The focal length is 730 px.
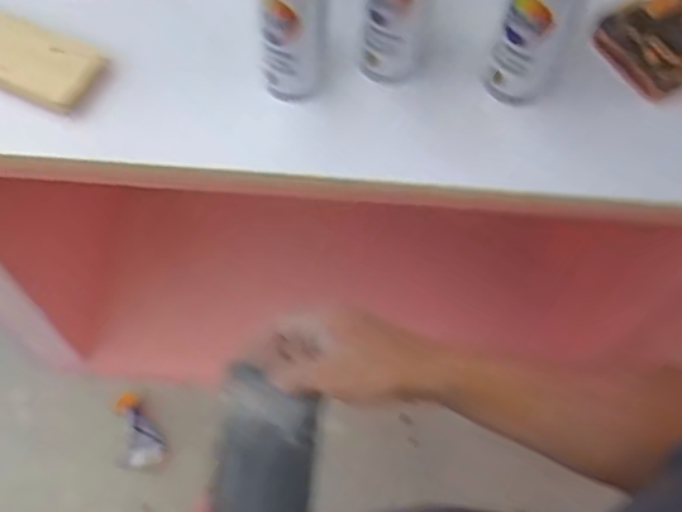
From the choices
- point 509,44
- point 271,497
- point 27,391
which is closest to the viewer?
point 271,497

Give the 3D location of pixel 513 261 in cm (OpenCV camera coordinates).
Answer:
(25.8, 0.8, 111.5)

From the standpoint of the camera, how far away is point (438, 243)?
113.0cm

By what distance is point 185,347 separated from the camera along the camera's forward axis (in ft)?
4.466

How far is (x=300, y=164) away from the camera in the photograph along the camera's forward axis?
91.8cm

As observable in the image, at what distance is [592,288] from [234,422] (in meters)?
0.721

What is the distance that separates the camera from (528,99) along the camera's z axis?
2.508 feet

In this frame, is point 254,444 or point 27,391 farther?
point 27,391

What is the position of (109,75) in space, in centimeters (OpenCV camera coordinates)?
(-24.5, -19.1, 76.5)

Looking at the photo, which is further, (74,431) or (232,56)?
(74,431)

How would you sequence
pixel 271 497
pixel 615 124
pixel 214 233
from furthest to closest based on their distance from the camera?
pixel 214 233 → pixel 615 124 → pixel 271 497

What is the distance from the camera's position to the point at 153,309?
1.339 m

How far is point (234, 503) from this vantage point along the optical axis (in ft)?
1.666

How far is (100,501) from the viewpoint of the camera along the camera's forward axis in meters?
1.370

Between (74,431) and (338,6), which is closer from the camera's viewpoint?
(338,6)

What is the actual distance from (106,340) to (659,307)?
930mm

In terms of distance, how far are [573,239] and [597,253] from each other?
3.7 cm

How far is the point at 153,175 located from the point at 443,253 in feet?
1.764

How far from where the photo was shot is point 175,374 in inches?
53.75

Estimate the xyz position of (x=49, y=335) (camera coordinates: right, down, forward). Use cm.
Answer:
(-51.7, 14.2, 127.3)

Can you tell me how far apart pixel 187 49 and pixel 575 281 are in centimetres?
63.6

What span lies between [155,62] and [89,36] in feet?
0.266

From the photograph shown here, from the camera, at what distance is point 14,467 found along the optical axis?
1360mm
